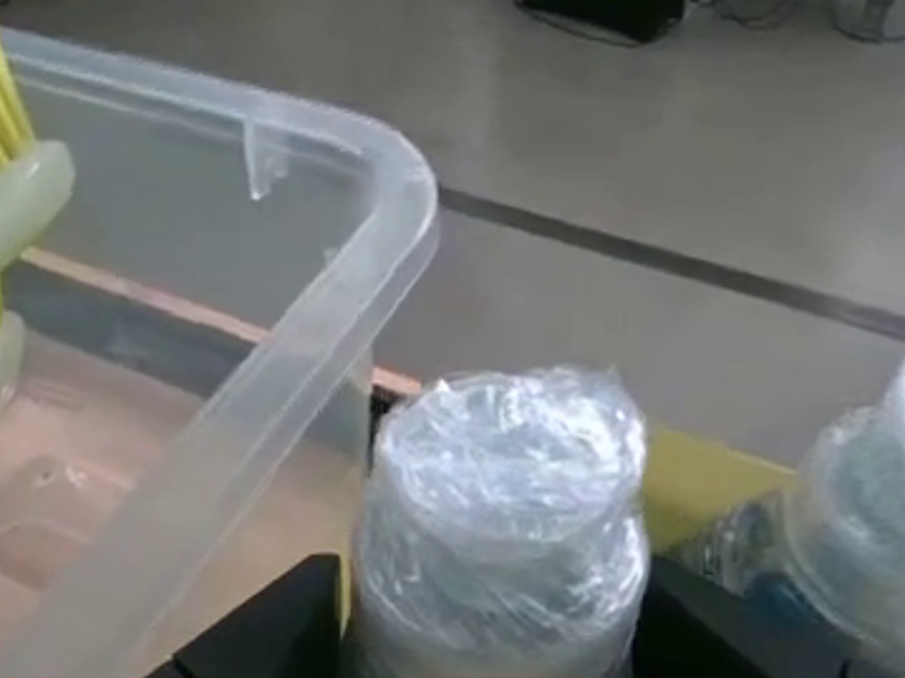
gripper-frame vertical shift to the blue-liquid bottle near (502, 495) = Up by 2.0 cm.
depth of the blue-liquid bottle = 8.6 cm.
